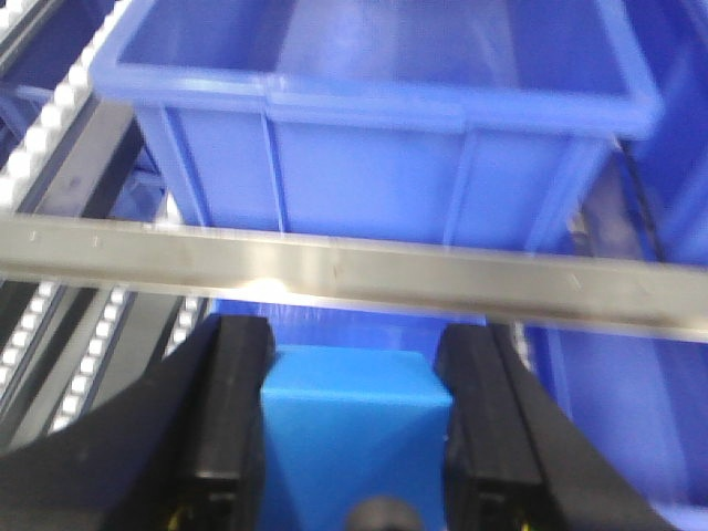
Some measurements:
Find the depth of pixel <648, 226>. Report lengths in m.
0.471 m
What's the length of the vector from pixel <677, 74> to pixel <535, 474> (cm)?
48.0 cm
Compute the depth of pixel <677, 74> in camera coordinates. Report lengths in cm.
45.0 cm
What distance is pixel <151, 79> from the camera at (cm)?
34.8 cm
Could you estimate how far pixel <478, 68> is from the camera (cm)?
63.5 cm
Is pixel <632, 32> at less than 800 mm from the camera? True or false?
true
